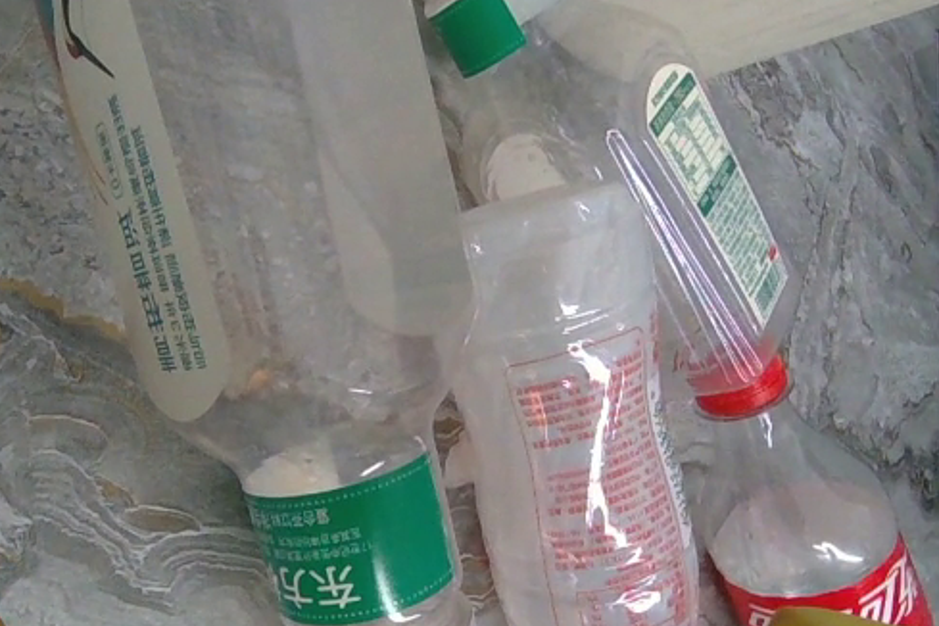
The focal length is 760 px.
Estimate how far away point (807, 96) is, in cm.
37.7
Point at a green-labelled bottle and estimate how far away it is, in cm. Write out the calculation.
Pixel: (344, 565)
Endpoints: (134, 350), (463, 266)
Apparent size = √((463 − 134)² + (350 − 266)²) = 340 px
Actual size ≈ 6.6 cm
Distance from the camera = focal length × actual size / apparent size = 760 × 6.6 / 340 = 14.8 cm
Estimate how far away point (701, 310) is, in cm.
20.7
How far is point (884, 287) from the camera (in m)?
0.418
